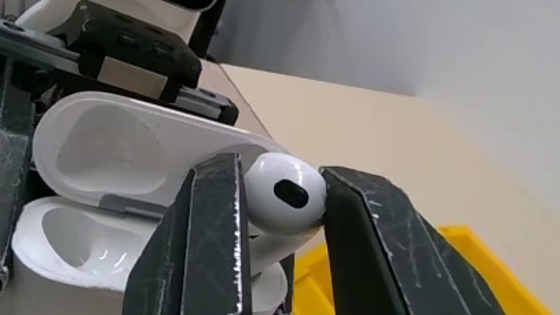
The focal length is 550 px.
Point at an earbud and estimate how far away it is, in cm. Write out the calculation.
Pixel: (285, 191)
Opposite edges: (283, 154), (290, 253)
Apparent span = √((290 − 283)² + (253 − 154)²) = 99 px
Physical span ≈ 1.8 cm
Depth = focal length × physical span ÷ apparent span = 550 × 1.8 ÷ 99 = 10.0 cm
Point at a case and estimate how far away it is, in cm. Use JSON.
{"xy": [106, 229], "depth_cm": 10.9}
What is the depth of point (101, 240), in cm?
10.9
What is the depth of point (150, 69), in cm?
15.2
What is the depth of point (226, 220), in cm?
7.3
